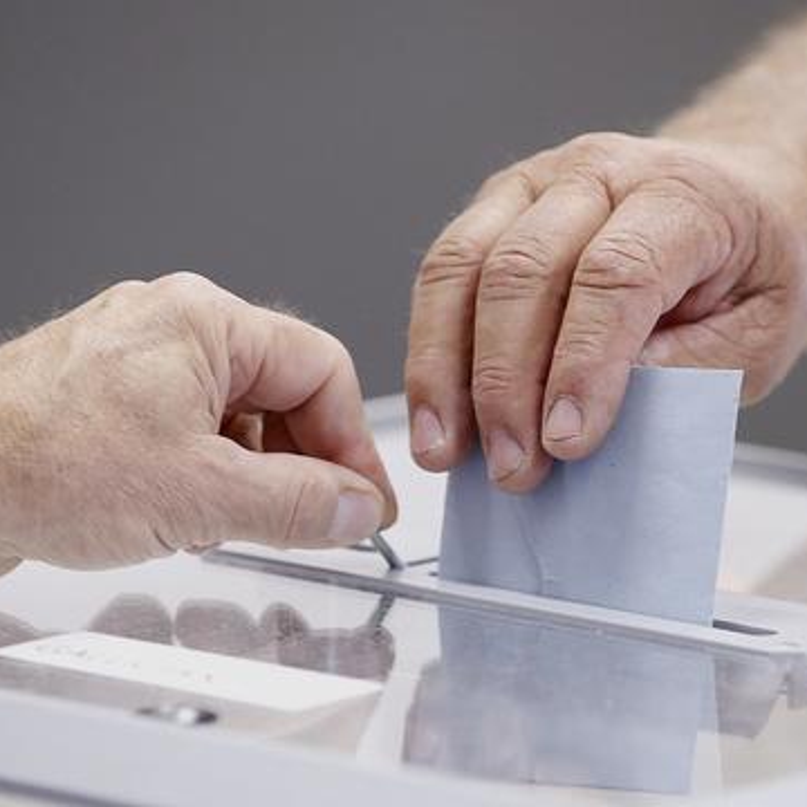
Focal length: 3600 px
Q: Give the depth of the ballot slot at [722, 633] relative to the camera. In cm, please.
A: 100.8cm
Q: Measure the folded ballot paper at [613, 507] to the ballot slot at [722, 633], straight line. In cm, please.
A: 4.8cm
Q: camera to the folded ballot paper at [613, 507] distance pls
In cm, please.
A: 102.2cm
